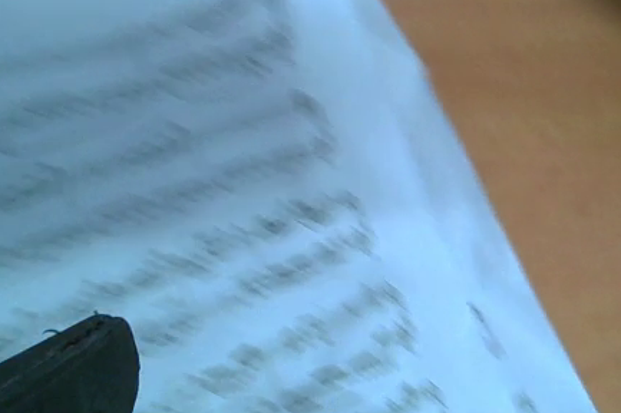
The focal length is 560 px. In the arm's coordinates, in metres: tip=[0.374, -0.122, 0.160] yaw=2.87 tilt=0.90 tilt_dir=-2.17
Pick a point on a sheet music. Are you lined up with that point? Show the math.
Sheet music: at (172, 149)
Where the gripper would land if it went straight down: (260, 366)
Gap right in the image ≈ -0.045 m
Gap up in the image ≈ 0.081 m
Image right, in the arm's axes = (cos(yaw), sin(yaw)) = (cos(2.87), sin(2.87)) = (-0.963, 0.268)
Image up, in the arm's axes = (-sin(yaw), cos(yaw)) = (-0.268, -0.963)
Move = gap right × image right + gap up × image up = -0.045 × (-0.963, 0.268) + 0.081 × (-0.268, -0.963) = (0.022, -0.090) m
Target = tip + move = (0.374, -0.122) + (0.022, -0.090) = (0.396, -0.212) m
Length of the move = √(0.022² + (-0.090)²) = 0.093 m
Lined up (within 0.02 m)? 0.093 ≥ 0.02, so no
